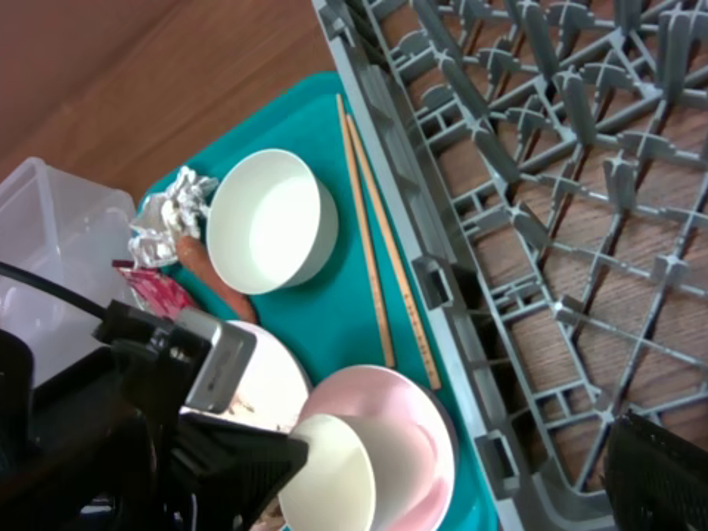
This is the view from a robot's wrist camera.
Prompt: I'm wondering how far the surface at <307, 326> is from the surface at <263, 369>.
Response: 5.6 cm.

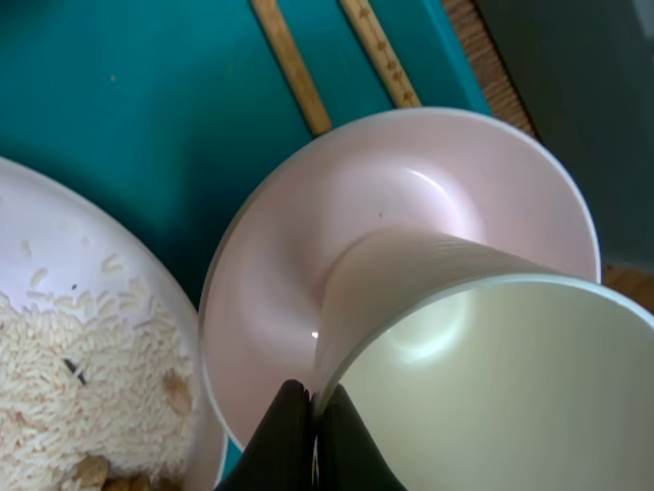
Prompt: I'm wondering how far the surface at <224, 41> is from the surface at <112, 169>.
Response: 5.4 cm.

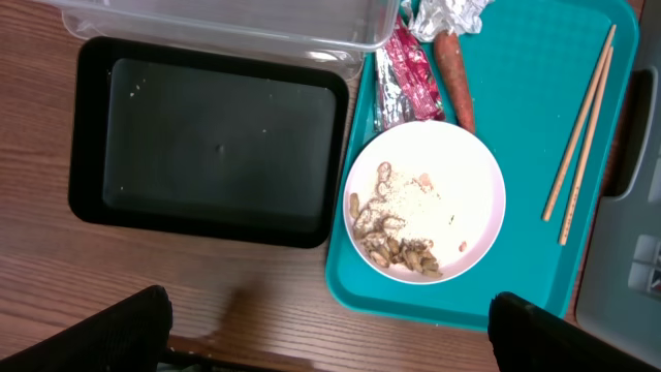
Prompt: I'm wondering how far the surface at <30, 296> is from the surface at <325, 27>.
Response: 45.4 cm.

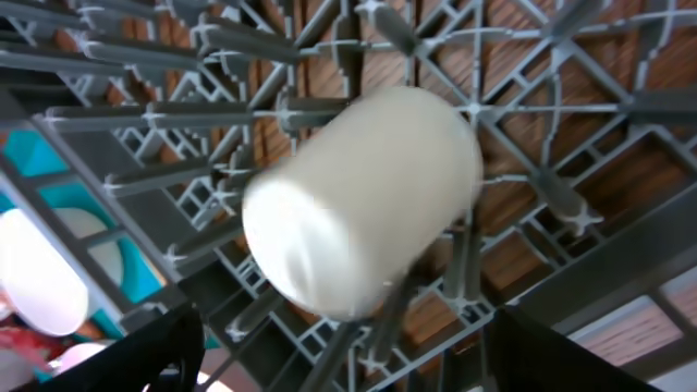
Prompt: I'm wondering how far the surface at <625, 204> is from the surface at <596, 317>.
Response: 7.0 cm.

